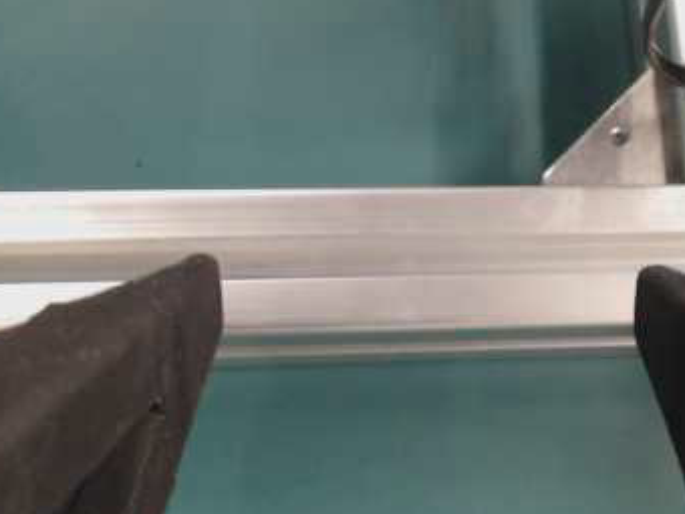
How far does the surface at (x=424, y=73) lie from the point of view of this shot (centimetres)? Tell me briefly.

It's roughly 29.6 centimetres from the lens.

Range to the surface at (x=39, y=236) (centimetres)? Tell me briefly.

It's roughly 24.9 centimetres from the lens.

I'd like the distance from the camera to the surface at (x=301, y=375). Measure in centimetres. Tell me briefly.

The camera is 27.2 centimetres from the surface at (x=301, y=375).

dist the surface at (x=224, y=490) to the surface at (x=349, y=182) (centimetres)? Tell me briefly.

Roughly 7.3 centimetres.

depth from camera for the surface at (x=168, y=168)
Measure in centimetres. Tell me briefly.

Somewhere near 28.4 centimetres.

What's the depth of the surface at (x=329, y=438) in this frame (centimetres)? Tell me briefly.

26.9 centimetres.

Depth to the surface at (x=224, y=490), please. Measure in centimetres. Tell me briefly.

It's 26.5 centimetres away.

